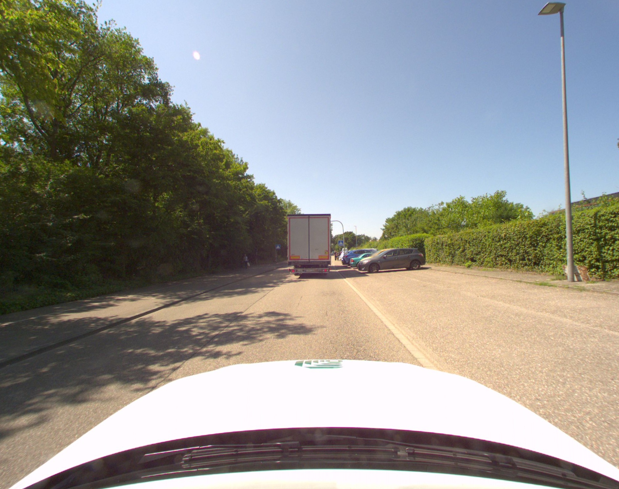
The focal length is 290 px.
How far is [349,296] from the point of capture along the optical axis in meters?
10.0

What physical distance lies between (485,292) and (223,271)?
2424 cm

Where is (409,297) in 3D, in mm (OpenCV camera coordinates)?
(3125, 1629, 9127)

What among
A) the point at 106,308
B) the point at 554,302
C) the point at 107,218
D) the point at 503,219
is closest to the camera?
the point at 554,302

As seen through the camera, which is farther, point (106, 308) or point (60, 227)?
point (60, 227)

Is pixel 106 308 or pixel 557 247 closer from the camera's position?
pixel 106 308

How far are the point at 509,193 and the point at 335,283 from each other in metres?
12.0

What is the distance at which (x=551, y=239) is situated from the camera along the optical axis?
10.5 metres

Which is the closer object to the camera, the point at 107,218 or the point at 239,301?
the point at 239,301

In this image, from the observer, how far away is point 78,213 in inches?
552

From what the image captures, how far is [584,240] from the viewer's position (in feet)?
30.1

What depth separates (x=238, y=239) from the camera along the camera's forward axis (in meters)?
31.6

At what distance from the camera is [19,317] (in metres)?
8.36

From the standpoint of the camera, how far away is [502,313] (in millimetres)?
6182

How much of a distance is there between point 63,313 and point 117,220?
779 cm

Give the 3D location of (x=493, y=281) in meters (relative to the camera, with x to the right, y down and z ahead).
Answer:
(6.96, 1.39, 10.96)

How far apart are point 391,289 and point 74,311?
34.6ft

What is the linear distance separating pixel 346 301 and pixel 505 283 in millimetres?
6028

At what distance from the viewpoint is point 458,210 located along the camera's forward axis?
19.2m

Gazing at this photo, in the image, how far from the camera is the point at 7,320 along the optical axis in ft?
26.5

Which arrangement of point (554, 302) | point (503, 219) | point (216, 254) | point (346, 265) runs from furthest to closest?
1. point (216, 254)
2. point (346, 265)
3. point (503, 219)
4. point (554, 302)

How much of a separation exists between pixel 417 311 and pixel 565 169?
6.75 m

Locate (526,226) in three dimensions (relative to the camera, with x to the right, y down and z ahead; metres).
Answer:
(8.85, -0.74, 11.82)
